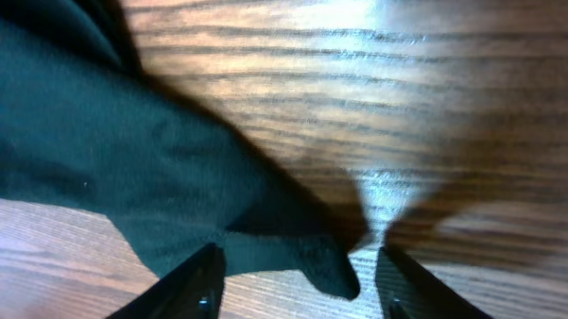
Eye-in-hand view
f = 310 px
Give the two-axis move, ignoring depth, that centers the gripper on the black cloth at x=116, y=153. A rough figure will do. left: 74 millimetres, up: 18 millimetres
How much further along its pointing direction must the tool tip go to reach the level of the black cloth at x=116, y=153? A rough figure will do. around 39 millimetres
